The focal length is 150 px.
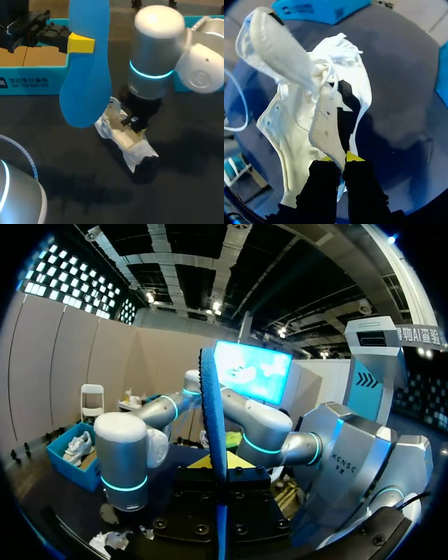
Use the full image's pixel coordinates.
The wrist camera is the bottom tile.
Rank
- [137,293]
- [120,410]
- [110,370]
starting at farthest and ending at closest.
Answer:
[137,293] → [110,370] → [120,410]

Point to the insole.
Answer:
(213,427)

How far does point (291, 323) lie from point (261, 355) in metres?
5.42

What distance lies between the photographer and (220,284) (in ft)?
13.99

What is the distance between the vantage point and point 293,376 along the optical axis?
7.701 ft

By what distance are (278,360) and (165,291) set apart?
6.44 m

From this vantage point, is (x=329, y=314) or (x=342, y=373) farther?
(x=329, y=314)

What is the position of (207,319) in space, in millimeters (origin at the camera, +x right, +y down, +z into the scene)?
(-765, -3854, 6720)

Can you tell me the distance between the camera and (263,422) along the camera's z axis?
359 millimetres

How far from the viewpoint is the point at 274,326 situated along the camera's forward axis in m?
6.49

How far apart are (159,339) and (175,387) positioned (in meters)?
0.91

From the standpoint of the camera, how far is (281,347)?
6981 mm

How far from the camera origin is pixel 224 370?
2023 millimetres

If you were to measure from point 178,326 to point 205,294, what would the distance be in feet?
7.45

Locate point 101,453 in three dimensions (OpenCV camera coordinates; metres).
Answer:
(-0.187, 0.089, 0.157)

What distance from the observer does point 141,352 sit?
232.6 centimetres

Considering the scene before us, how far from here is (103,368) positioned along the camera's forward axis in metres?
1.93

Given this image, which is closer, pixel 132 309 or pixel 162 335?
pixel 162 335
